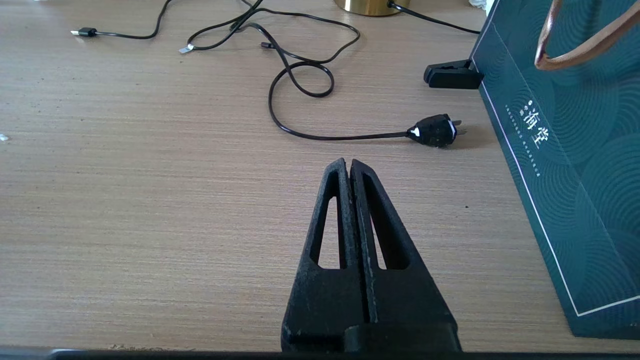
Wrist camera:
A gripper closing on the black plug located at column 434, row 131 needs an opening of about 3 cm.
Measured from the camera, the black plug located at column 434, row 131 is 34 cm away.
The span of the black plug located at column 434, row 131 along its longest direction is 5 cm.
